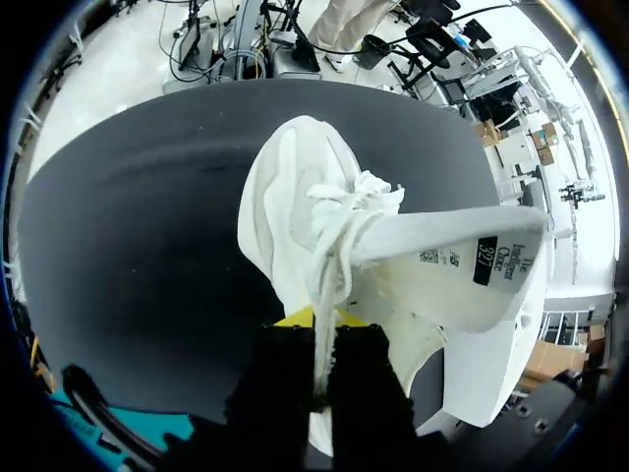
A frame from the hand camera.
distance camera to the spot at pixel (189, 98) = 0.191 m.
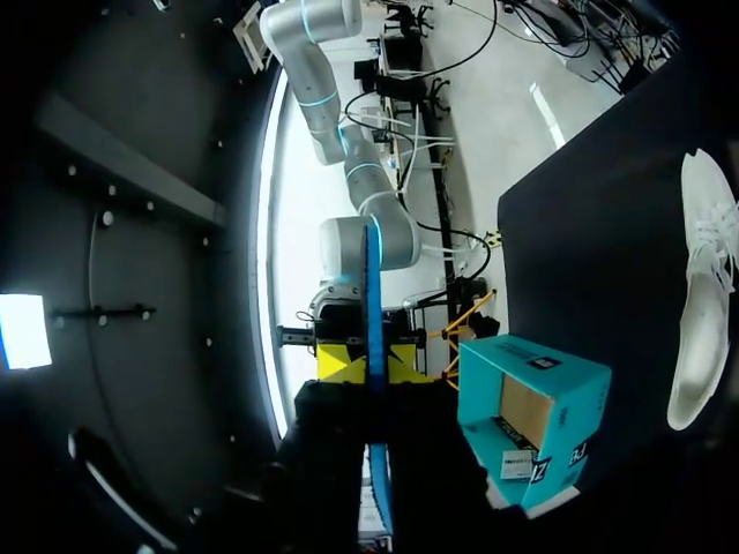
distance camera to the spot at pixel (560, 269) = 0.394 m.
